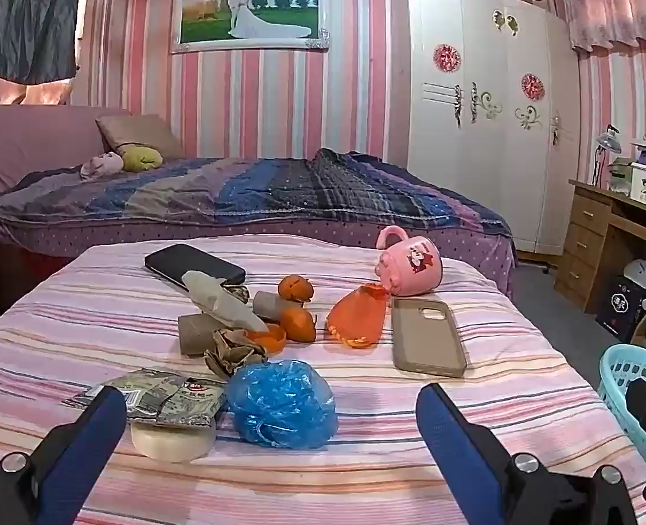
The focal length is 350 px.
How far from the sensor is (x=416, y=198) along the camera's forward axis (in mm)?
1166

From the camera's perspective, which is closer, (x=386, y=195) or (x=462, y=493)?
(x=462, y=493)

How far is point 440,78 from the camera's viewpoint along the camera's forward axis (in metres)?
2.147

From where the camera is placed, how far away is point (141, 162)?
70.71 inches

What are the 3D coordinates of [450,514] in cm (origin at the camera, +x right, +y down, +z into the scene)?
(8.9, 15.5, 17.3)

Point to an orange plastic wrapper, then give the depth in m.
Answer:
(355, 318), 0.403 m

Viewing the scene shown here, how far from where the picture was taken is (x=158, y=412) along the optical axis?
0.603 feet

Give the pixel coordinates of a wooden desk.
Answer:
(607, 234)

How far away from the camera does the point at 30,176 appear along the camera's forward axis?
127.9cm

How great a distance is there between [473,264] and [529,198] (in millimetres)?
1864

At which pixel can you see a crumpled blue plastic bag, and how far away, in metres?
(281,404), 0.208 metres

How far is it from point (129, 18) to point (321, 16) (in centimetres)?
172.9

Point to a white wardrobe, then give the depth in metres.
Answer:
[475,96], 2.187 metres

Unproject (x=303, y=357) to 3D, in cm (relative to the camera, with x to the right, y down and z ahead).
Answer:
(-1.8, 9.0, 32.9)

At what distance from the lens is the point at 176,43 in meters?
2.460

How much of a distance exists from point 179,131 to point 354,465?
3.096m

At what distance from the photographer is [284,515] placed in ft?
0.552

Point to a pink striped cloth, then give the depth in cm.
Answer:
[269,498], 17.9 cm

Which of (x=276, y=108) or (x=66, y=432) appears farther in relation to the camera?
(x=276, y=108)

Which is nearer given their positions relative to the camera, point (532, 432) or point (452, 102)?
point (532, 432)

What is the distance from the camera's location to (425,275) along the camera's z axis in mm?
459

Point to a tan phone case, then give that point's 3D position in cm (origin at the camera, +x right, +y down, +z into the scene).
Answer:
(427, 334), at (12.0, 7.8, 38.3)

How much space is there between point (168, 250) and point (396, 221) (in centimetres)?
71.1
